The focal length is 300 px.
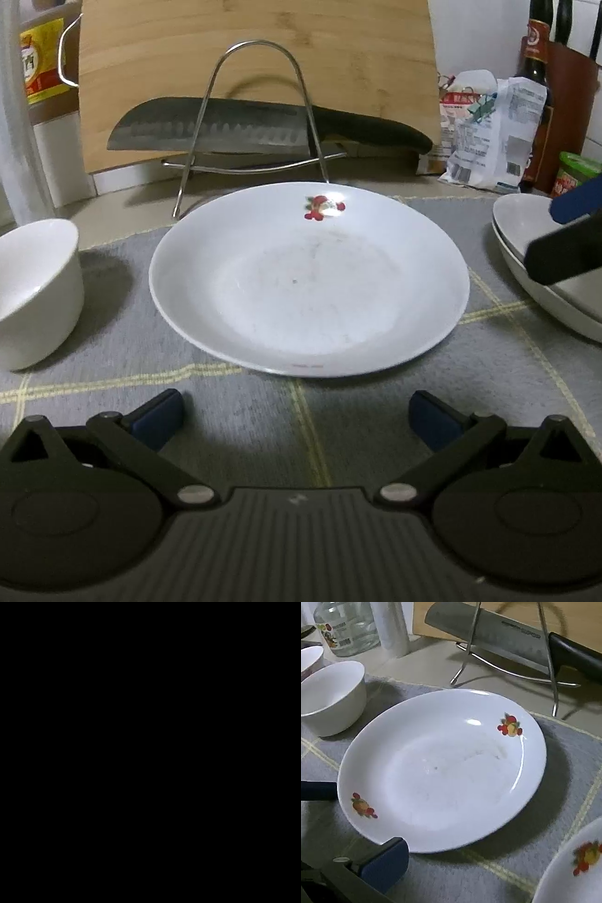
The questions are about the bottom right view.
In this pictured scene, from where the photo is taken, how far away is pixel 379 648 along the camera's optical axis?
51.4 cm

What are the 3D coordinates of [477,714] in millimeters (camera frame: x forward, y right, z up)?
(302, 26, 38)

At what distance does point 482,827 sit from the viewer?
8.15 inches

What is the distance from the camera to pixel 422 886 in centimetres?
20.7

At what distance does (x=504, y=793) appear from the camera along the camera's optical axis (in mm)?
240

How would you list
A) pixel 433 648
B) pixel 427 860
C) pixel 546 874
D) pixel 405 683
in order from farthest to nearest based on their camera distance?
pixel 433 648
pixel 405 683
pixel 427 860
pixel 546 874

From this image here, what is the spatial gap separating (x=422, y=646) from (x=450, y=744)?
25.5 cm

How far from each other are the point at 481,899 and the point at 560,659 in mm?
216

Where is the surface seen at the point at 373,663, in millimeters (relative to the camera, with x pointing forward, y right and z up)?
(473, -129, 141)

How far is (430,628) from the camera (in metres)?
0.367

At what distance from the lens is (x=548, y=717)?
29.3 centimetres

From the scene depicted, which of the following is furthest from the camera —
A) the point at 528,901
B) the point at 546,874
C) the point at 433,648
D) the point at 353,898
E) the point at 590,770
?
the point at 433,648

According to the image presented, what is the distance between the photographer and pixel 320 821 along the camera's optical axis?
0.268m

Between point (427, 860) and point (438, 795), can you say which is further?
point (438, 795)

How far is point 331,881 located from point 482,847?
0.157 m

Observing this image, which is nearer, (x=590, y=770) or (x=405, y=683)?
(x=590, y=770)

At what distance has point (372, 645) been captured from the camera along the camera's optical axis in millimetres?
524

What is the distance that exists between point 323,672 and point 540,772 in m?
0.312

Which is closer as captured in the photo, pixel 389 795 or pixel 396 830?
pixel 396 830

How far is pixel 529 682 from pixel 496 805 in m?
0.189

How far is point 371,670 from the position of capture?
1.498 ft

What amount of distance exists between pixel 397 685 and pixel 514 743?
19.7cm

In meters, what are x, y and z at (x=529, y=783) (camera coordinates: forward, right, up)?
(0.220, 0.057, -0.022)
